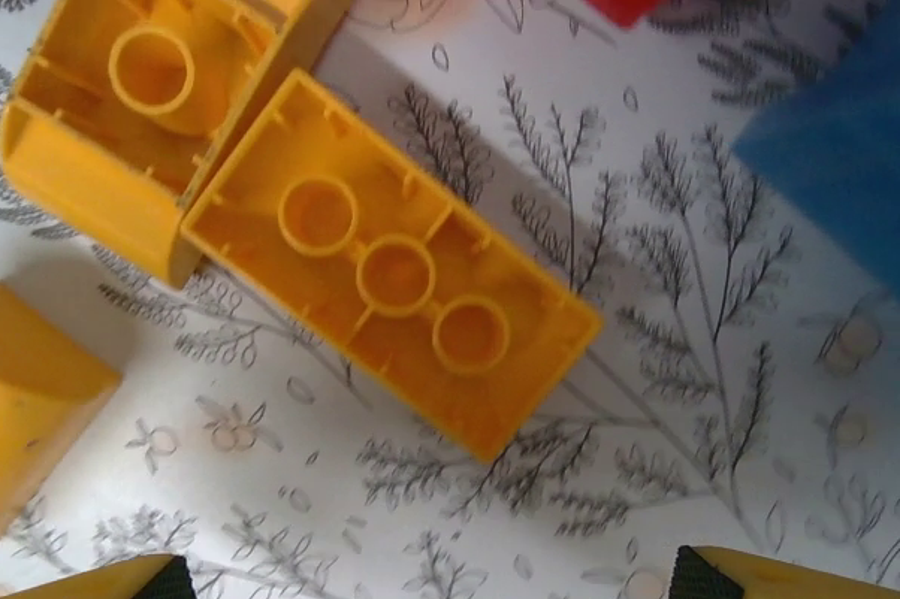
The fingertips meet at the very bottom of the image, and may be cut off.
vertical offset, wrist-cam image, gripper line to the upturned orange-yellow brick seen at x=393, y=281
(in centimeters) 4.1 cm up
What advance is still needed to bring the fingertips level with the upturned orange-yellow brick seen at x=393, y=281? (in centimeters) 2.5 cm
how far left or right do the fingers have to go to be in line with the upturned orange-yellow brick seen at x=393, y=281
(in centimeters) 0.6 cm left
